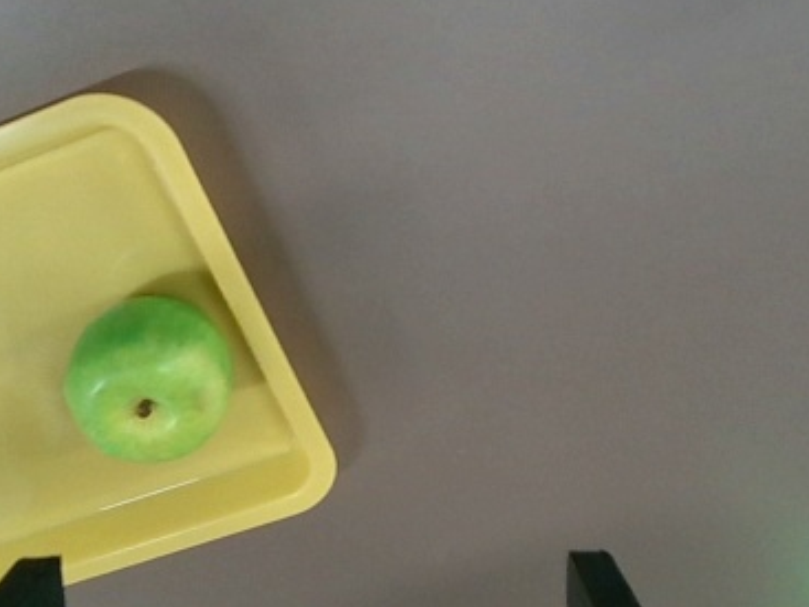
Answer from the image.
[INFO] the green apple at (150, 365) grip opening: 7.8 centimeters.
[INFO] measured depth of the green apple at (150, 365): 39.6 centimeters.
